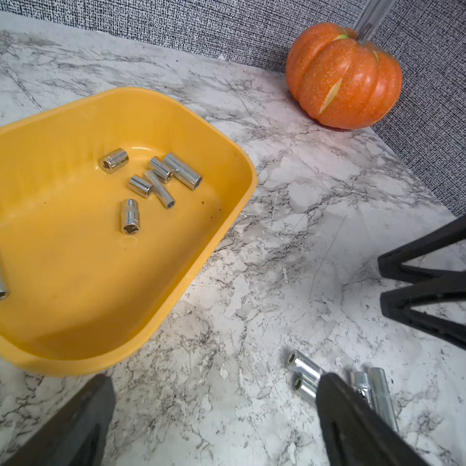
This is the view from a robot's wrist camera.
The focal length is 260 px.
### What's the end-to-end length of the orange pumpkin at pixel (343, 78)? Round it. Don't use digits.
twenty centimetres

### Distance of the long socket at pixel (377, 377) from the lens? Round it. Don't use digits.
twenty-three centimetres

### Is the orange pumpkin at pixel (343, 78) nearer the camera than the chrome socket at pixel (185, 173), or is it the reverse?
the chrome socket

